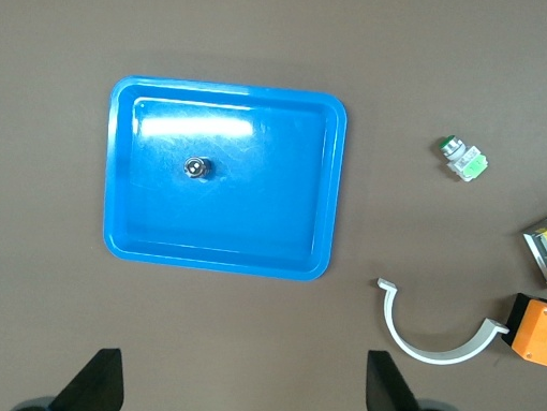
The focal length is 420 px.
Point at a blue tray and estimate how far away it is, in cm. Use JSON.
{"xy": [289, 191], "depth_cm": 61.0}
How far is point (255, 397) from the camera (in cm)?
65.8
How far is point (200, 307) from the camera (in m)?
0.644
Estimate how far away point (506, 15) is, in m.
0.559
